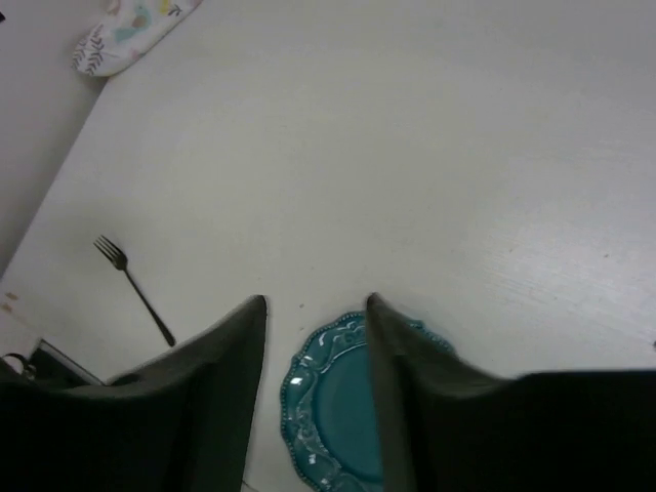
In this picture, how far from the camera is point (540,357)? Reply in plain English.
About 39.2 cm.
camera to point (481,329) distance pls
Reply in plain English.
Looks like 41.5 cm.
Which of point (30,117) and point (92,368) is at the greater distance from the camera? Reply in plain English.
Point (30,117) is further.
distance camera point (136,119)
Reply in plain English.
66.8 cm, roughly.
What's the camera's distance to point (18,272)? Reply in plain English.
66.3 cm or so.
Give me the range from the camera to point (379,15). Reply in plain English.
55.9 cm, roughly.
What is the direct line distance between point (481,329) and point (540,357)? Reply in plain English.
The distance is about 6.0 cm.
